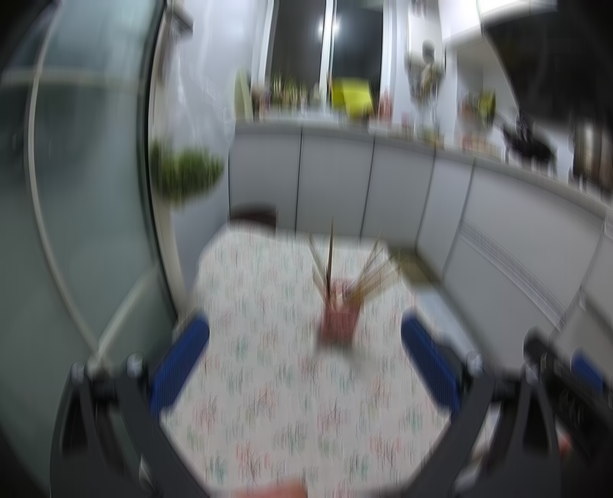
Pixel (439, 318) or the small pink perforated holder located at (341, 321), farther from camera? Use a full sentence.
Checking pixel (439, 318) against the small pink perforated holder located at (341, 321), the farther from the camera turns out to be pixel (439, 318).
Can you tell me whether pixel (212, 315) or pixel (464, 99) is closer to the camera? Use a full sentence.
Between pixel (464, 99) and pixel (212, 315), the nearer to the camera turns out to be pixel (212, 315).
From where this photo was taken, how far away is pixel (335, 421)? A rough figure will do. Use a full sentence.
From where the picture was taken, pixel (335, 421) is about 30 centimeters away.
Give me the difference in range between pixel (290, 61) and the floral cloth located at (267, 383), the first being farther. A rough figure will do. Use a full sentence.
The difference in camera distance, pixel (290, 61) minus the floral cloth located at (267, 383), is 108 centimeters.
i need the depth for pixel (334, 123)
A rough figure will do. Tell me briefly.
The picture puts pixel (334, 123) at a depth of 111 centimeters.
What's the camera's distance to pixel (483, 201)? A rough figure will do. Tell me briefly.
The distance between the lens and pixel (483, 201) is 80 centimeters.
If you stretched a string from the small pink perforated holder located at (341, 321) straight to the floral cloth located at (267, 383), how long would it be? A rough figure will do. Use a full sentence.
The real-world distance between the small pink perforated holder located at (341, 321) and the floral cloth located at (267, 383) is approximately 18 centimeters.
